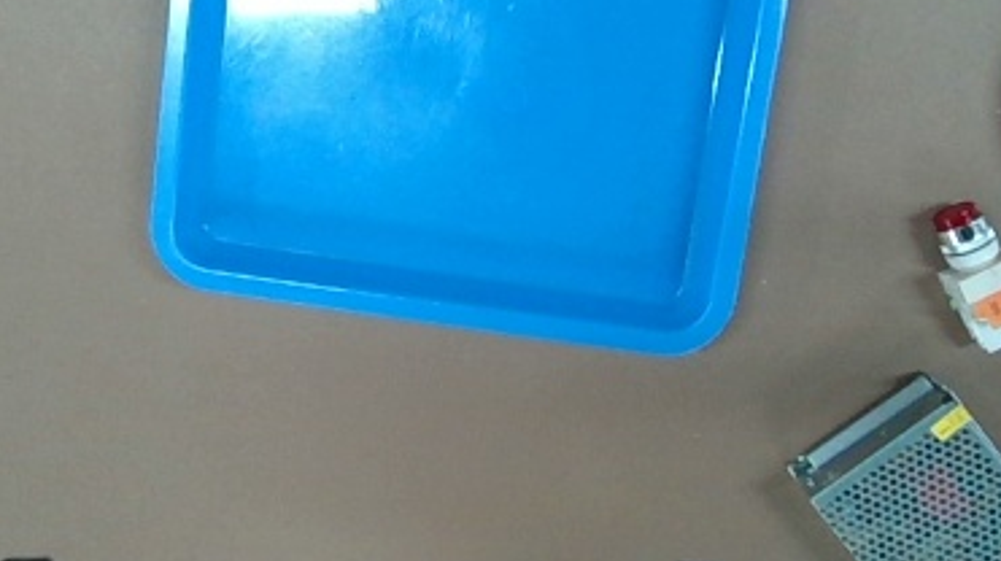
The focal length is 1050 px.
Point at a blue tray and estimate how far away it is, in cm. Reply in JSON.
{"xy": [470, 68], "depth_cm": 59.9}
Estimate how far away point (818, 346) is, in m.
0.611
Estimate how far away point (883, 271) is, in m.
0.601
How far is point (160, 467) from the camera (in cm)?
64.7
